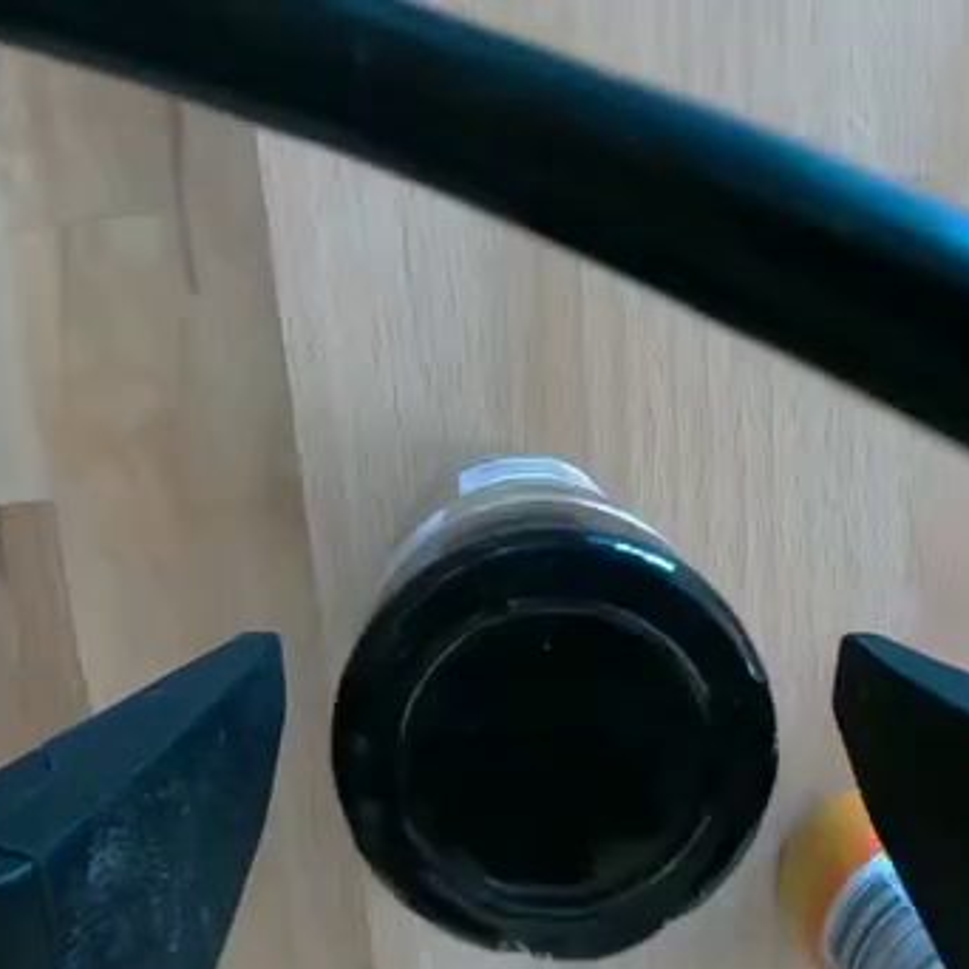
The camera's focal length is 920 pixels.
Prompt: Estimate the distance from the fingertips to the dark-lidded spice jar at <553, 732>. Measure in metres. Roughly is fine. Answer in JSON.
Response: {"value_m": 0.02}

